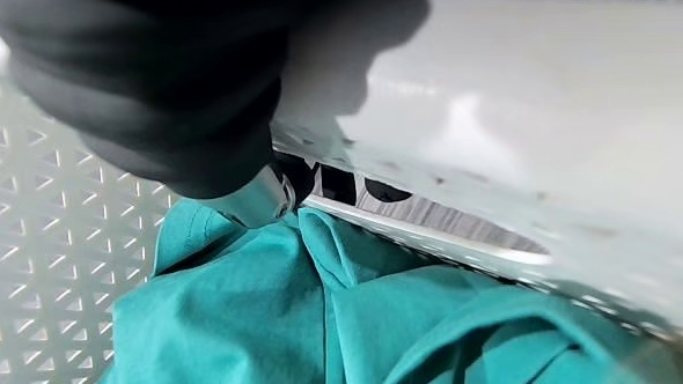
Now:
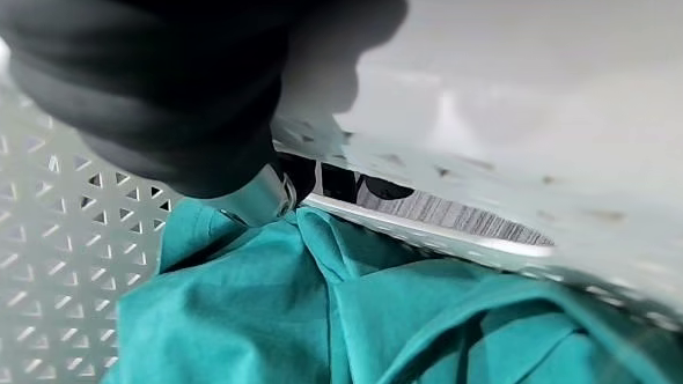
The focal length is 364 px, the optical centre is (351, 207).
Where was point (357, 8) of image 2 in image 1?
moved
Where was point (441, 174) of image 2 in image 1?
on the gripper
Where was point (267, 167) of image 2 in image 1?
on the gripper
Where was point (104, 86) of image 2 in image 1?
on the gripper
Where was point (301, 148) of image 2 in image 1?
on the gripper
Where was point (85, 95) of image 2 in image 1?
on the gripper
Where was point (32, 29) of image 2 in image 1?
on the gripper
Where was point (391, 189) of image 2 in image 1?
on the gripper
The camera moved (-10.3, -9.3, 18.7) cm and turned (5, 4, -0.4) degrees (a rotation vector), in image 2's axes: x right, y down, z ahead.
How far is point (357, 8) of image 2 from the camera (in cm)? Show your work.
Match in image 1: it moved, so can't triangulate
Depth ≈ 6.3 cm
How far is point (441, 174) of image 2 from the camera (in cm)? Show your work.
Match in image 1: it moves with the camera, so can't triangulate
Depth ≈ 6.8 cm
